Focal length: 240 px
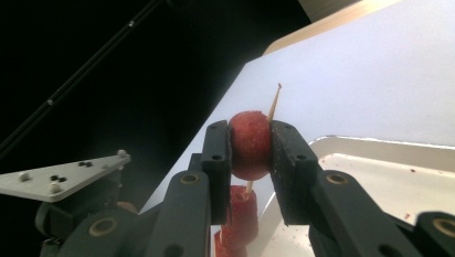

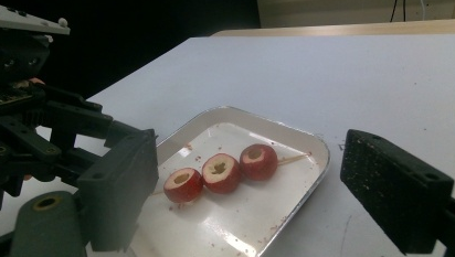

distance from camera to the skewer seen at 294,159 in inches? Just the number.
7.8

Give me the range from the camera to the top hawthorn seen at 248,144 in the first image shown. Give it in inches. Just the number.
3.9

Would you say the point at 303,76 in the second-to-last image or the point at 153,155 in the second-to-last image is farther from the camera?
point at 153,155 in the second-to-last image

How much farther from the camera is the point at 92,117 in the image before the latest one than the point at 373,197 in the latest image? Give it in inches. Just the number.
35.3

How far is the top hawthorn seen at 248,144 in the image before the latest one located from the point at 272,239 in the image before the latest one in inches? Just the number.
5.7

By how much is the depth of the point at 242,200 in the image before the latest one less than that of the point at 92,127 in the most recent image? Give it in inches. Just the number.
3.6

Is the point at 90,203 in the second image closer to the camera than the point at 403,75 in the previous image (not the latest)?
yes

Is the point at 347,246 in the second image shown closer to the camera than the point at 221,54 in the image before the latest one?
yes

